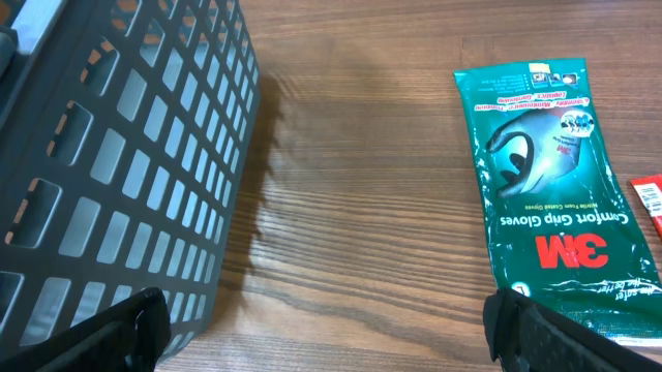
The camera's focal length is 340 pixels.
From the gripper, is the green packet near (571,257) toward the left or right edge of the image?
A) left
B) right
B) right
Which sideways move, left or right, gets the gripper away from the grey basket near (129,94)?
A) left
B) right
B) right
Starting from the green packet near (571,257), which way in the image do you go to reach the grey basket near (129,94): up or down?
A) down
B) up
B) up
Does a forward move of 10 cm take the gripper's fingertips past the green packet near (571,257)?
A) Yes
B) No
B) No
If the green packet near (571,257) stays put, does the grey basket near (129,94) need a nudge closer to the camera or farther from the camera to meet it?
A) farther
B) closer
A) farther
